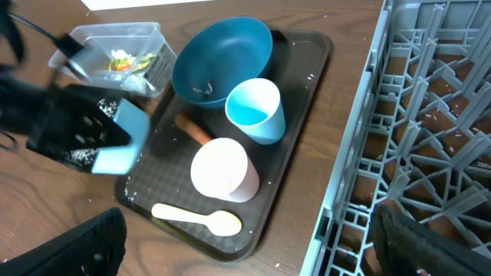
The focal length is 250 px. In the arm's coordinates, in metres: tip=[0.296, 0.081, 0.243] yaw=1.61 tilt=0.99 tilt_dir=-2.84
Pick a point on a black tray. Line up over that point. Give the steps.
Black tray: at (157, 182)
Going straight down, the gripper lands at: (307, 255)
Gap right in the picture ≈ -0.261 m
Gap up in the picture ≈ 0.125 m
Picture right, in the arm's axes = (cos(yaw), sin(yaw)) = (cos(1.61), sin(1.61)) = (-0.039, 0.999)
Picture up, in the arm's axes = (-sin(yaw), cos(yaw)) = (-0.999, -0.039)
Move = gap right · picture right + gap up · picture up = -0.261 · (-0.039, 0.999) + 0.125 · (-0.999, -0.039) = (-0.115, -0.266) m
Goal = tip + move = (0.296, 0.081) + (-0.115, -0.266) = (0.181, -0.185) m
Length of the move = √((-0.115)² + (-0.266)²) = 0.290 m
Already lined up (within 0.02 m)? 0.290 ≥ 0.02, so no
